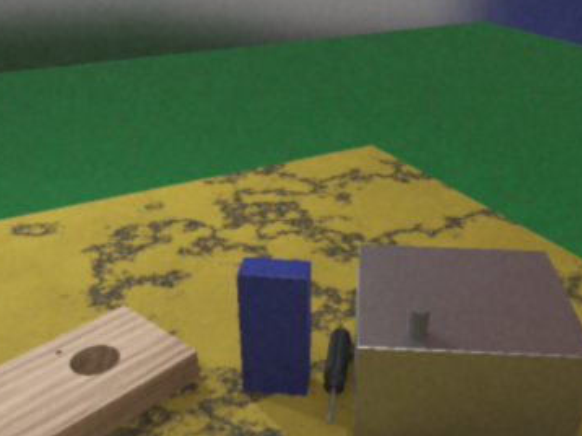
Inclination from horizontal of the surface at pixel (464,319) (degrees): 0
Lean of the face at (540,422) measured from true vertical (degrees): 0
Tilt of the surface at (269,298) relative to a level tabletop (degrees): 90
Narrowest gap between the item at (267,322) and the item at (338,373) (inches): 0.4
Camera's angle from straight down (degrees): 64
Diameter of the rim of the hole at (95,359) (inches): 1.2
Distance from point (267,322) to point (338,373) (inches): 2.5
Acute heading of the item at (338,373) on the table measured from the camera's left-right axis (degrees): 82
